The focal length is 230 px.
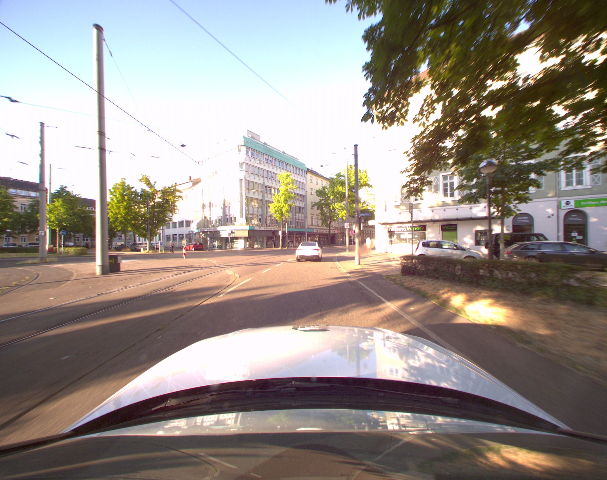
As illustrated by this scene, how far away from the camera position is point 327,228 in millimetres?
63512

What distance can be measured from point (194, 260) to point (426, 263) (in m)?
16.2

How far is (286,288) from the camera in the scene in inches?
288

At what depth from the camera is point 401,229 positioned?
79.7ft

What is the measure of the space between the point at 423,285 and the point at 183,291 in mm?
7385

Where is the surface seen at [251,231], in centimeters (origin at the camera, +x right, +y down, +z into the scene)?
(-945, -113, 3808)

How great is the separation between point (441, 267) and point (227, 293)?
7.10 m

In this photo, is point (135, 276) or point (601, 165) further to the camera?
point (135, 276)

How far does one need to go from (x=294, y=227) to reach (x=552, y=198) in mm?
38547

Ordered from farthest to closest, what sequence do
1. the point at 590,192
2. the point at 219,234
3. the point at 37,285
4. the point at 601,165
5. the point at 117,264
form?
the point at 219,234
the point at 590,192
the point at 117,264
the point at 37,285
the point at 601,165

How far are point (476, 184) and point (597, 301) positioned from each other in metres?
8.57

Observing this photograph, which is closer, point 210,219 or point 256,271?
point 256,271

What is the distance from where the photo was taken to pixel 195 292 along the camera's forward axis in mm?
6768

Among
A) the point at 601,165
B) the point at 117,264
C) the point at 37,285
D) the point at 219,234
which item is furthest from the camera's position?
the point at 219,234

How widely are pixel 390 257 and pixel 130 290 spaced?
18.5m

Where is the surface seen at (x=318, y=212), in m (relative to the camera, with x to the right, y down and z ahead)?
(2.90, -6.78, 59.84)

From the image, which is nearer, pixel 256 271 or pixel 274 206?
pixel 256 271

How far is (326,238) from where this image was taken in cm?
6377

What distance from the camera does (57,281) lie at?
30.0 feet

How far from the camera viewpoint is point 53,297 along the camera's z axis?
6.41 meters

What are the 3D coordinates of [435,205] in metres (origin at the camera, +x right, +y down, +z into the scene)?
(12.74, -3.21, 22.67)

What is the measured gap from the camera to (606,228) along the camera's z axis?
54.6 feet

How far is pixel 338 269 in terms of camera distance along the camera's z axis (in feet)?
40.6
